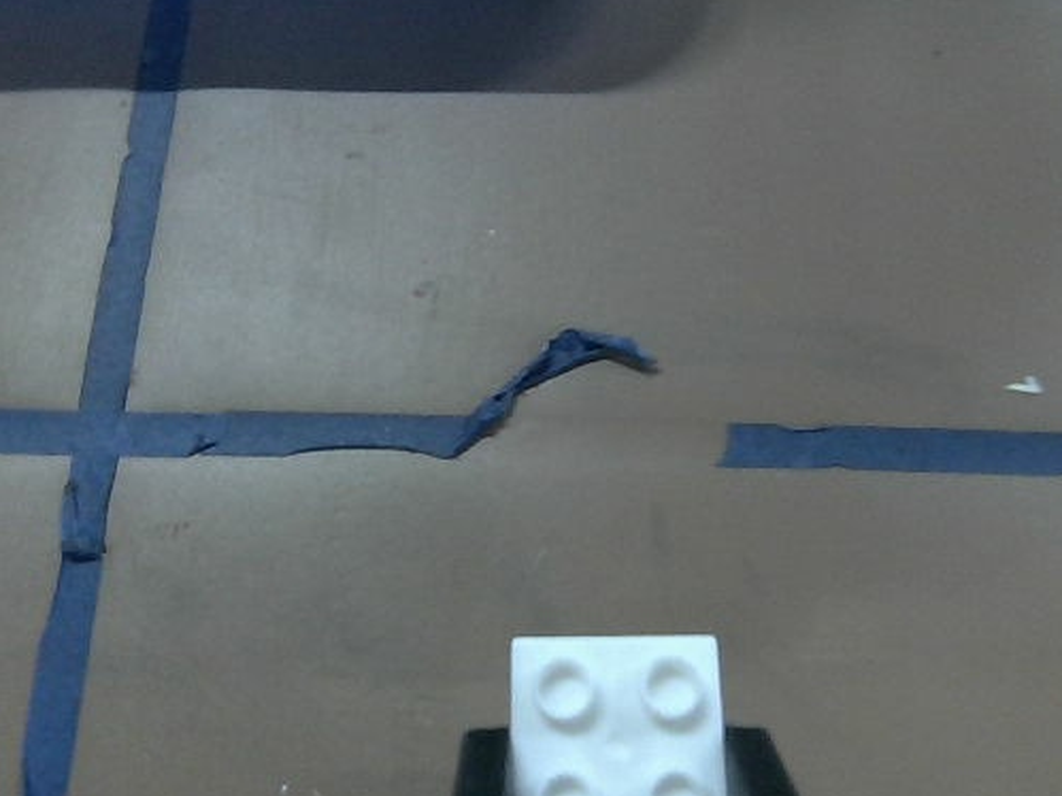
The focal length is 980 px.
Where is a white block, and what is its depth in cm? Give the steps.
Location: (616, 716)
Endpoints: (511, 749), (722, 749)
Size in the image = 722 - 511 = 211 px
Actual size ~ 3.1 cm
Depth = focal length * actual size / size in the image = 980 * 3.1 / 211 = 14.4 cm
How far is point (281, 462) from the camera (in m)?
0.212
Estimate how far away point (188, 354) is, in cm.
21.9
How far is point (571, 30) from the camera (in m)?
0.249
